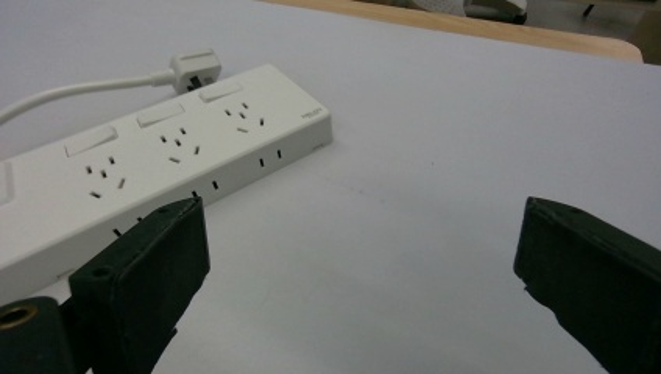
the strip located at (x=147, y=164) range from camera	0.195 m.
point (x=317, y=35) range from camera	0.353 m.
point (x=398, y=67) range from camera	0.302 m.
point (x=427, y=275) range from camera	0.169 m.
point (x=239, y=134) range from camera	0.209 m.
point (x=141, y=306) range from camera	0.063 m.
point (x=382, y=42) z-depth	0.335 m.
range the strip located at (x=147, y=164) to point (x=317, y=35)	0.234 m.
